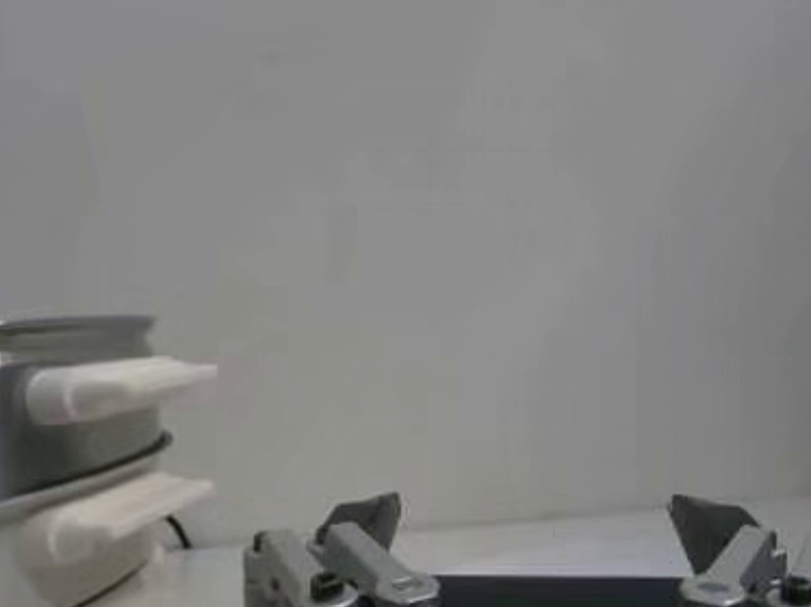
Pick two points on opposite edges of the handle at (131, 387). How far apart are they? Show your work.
True size: about 8.4 cm
Opposite edges: (27, 399), (212, 378)
Size in the image = sqrt((212 - 27)^2 + (399 - 378)^2) = 186 px
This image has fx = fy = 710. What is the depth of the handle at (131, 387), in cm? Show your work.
Distance from the camera = focal length * true size / size in the image = 710 * 8.4 / 186 = 32.1 cm
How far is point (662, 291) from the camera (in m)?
0.676
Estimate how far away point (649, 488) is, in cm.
68.7
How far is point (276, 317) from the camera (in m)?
0.685
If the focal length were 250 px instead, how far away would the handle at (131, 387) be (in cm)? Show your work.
Distance from the camera = focal length * true size / size in the image = 250 * 8.4 / 186 = 11.3 cm
